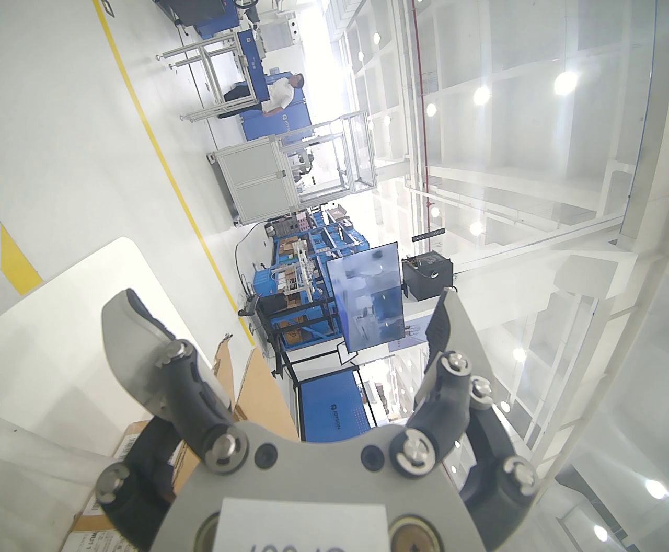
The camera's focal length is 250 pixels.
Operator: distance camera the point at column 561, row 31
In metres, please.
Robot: approx. 2.678 metres
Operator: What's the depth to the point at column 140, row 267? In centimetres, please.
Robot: approx. 44.9 centimetres
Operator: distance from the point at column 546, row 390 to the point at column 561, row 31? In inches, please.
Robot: approx. 209.0 inches
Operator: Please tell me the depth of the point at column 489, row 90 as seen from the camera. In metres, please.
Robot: approx. 4.137 metres
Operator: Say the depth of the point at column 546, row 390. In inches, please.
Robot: approx. 159.7 inches
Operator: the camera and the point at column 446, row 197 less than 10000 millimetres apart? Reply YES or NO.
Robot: YES
